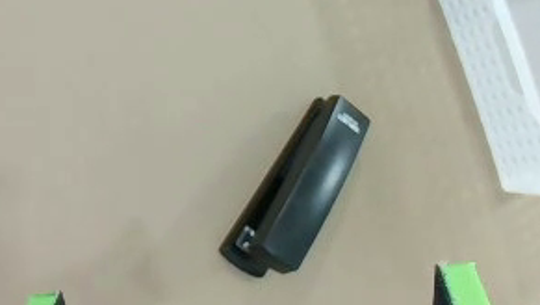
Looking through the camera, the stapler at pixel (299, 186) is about 37.8 cm away.
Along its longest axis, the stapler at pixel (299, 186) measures 12.0 cm.
